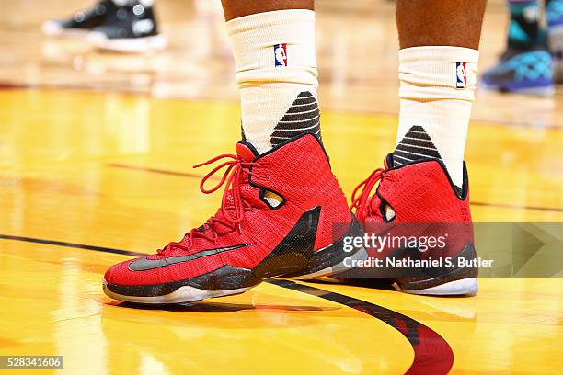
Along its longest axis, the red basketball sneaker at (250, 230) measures 32 centimetres.
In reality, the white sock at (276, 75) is 10 centimetres wide.
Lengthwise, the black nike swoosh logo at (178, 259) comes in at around 16 centimetres.
